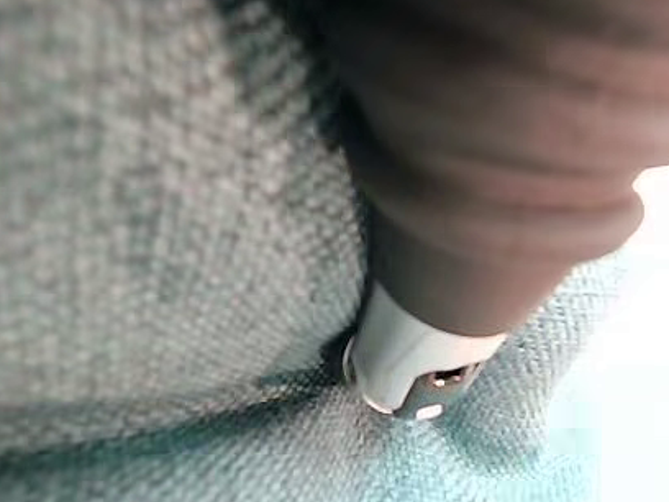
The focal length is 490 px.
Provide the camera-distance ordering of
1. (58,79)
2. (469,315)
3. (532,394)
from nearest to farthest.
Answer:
(58,79)
(469,315)
(532,394)

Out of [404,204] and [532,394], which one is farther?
[532,394]

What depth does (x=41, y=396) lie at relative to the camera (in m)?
0.074

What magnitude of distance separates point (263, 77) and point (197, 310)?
3.3 centimetres

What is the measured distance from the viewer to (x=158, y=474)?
77mm

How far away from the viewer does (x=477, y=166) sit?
66 mm

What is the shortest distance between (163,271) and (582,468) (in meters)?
0.099

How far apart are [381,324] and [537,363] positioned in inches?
1.41

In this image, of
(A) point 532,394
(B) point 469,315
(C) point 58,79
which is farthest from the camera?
(A) point 532,394

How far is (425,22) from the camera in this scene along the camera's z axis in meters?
0.063

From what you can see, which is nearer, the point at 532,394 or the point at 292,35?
the point at 292,35

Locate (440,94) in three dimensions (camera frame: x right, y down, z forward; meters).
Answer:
(0.013, -0.019, 0.062)

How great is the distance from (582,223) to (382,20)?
3.7 cm

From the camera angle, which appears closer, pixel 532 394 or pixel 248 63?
pixel 248 63

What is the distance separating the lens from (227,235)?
0.226 ft

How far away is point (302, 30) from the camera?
0.070 m

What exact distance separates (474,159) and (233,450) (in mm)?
60

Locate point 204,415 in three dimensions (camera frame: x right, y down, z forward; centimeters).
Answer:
(-2.2, 2.7, 8.2)

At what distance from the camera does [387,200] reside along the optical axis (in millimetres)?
72

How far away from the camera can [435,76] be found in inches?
2.44

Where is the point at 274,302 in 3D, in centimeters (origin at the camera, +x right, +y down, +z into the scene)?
(-0.9, 0.8, 7.8)

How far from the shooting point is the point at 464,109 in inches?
2.52
